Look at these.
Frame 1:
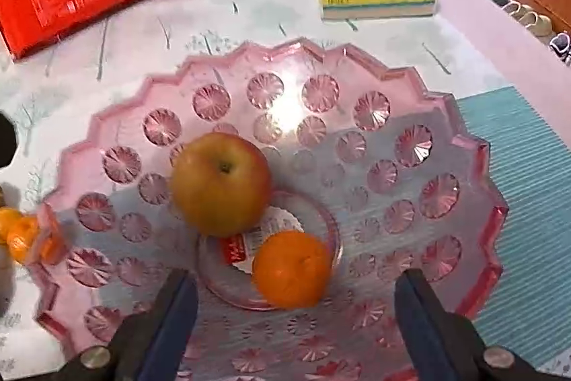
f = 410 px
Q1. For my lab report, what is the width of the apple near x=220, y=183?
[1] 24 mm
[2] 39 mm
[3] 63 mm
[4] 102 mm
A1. 3

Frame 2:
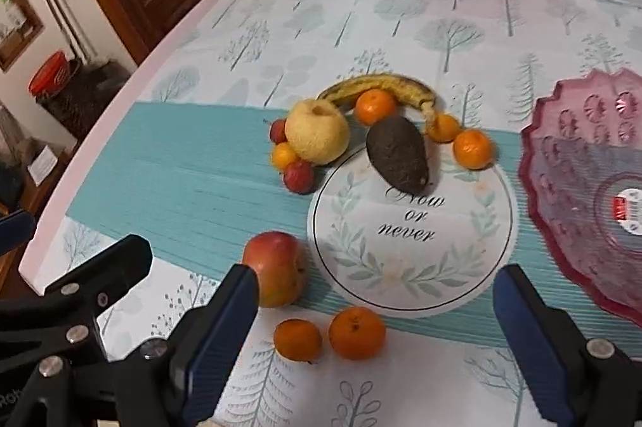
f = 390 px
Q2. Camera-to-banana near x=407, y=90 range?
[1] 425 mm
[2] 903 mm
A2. 1

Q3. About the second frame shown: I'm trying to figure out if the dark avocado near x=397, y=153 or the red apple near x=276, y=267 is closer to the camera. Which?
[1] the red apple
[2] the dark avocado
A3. 1

